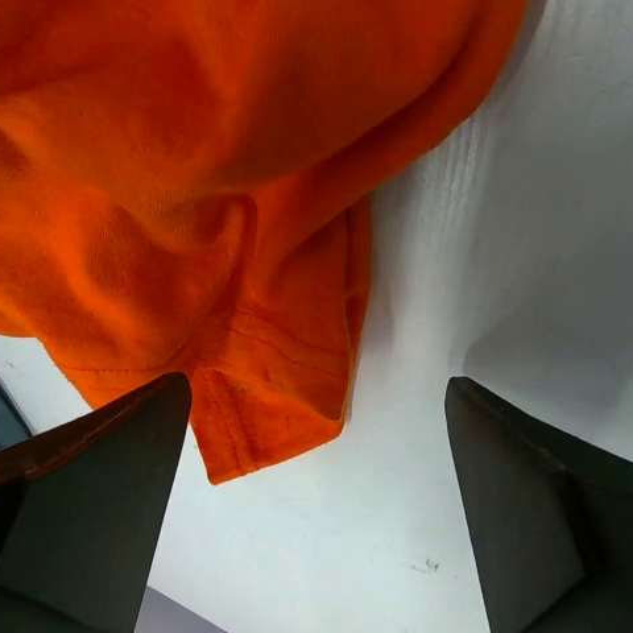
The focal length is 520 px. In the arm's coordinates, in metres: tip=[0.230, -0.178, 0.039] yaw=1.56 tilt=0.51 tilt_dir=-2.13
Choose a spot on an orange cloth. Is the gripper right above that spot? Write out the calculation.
Orange cloth: pixel (149, 174)
Where the gripper would land: (331, 364)
Gap right in the picture ≈ -0.023 m
Gap up in the picture ≈ 0.066 m
Picture right, in the arm's axes = (cos(yaw), sin(yaw)) = (cos(1.56), sin(1.56)) = (0.011, 1.000)
Picture up, in the arm's axes = (-sin(yaw), cos(yaw)) = (-1.000, 0.011)
Move = gap right · picture right + gap up · picture up = -0.023 · (0.011, 1.000) + 0.066 · (-1.000, 0.011) = (-0.066, -0.022) m
Target = tip + move = (0.230, -0.178) + (-0.066, -0.022) = (0.164, -0.200) m
Length of the move = √((-0.066)² + (-0.022)²) = 0.070 m
Lined up (within 0.02 m)? 0.070 ≥ 0.02, so no
